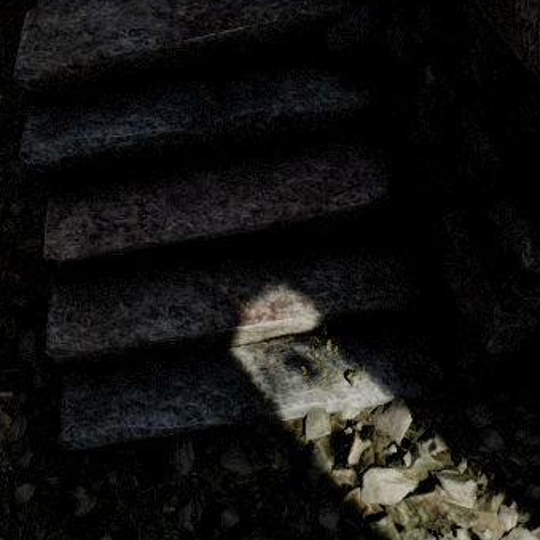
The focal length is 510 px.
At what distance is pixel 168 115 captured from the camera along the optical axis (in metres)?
3.26

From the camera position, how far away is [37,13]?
3546mm

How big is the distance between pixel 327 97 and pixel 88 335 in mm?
2122

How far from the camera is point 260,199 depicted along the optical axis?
3270 mm

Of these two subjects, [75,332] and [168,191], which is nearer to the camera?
[75,332]

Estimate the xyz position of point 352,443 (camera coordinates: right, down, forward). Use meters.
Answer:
(0.44, 0.99, 3.07)

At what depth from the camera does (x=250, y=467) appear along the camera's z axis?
10.1ft

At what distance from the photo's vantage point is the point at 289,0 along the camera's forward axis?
3341 millimetres

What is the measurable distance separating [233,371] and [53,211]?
1.64 meters

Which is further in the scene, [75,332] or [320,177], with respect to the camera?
[320,177]

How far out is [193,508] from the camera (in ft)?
9.79

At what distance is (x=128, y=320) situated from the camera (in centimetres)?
316

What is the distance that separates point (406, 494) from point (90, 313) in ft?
6.98

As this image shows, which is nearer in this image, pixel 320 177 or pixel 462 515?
pixel 462 515

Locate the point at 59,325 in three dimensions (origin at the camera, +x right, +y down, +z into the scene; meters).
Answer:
(-1.38, 0.37, 3.14)

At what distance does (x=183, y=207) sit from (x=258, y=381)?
47.6 inches

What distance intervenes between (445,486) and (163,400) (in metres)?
1.65

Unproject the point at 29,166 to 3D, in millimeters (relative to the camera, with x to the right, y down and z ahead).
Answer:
(-1623, -700, 3187)

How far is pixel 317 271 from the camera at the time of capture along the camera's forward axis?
11.0 feet

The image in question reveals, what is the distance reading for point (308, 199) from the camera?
128 inches

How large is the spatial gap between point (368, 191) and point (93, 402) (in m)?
2.20
